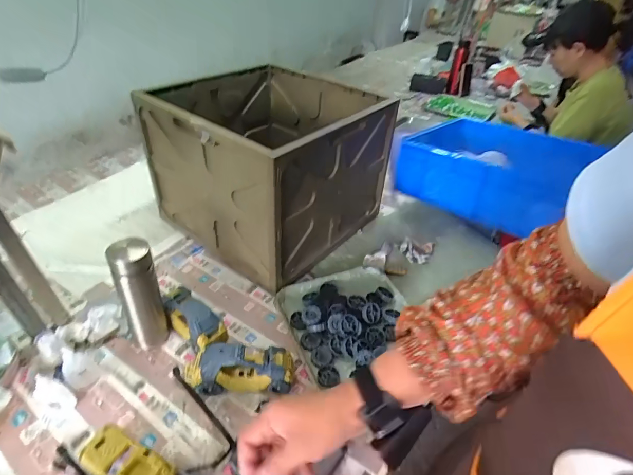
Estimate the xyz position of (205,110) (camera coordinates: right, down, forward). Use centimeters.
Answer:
(-28.6, -32.9, 94.8)

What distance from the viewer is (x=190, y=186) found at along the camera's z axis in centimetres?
81.1

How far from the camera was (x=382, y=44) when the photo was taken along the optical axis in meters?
2.014

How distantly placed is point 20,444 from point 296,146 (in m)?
0.626

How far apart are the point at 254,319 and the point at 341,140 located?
0.400 m

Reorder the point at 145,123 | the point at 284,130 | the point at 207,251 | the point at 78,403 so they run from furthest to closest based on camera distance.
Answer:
the point at 284,130 → the point at 207,251 → the point at 145,123 → the point at 78,403

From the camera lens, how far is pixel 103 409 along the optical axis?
0.577 meters

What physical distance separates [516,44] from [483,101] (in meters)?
0.804

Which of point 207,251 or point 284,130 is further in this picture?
point 284,130

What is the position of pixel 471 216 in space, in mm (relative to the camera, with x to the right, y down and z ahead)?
(379, -52, 894)

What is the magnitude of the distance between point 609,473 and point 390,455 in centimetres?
21.5

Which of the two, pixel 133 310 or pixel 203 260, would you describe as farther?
pixel 203 260

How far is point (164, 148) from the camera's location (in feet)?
2.647

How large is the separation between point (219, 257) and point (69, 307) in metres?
0.306

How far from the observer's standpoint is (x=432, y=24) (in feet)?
6.972

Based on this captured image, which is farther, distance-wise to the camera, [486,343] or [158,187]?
[158,187]

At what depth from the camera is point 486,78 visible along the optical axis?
5.551ft

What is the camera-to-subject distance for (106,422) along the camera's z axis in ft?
1.862

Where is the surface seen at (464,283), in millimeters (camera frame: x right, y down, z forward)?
(157, 49, 387)

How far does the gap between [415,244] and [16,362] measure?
83.0 cm

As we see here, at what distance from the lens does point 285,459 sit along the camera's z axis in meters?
0.347

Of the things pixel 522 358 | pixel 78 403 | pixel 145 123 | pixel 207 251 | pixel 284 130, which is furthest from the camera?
pixel 284 130

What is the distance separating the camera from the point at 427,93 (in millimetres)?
1604
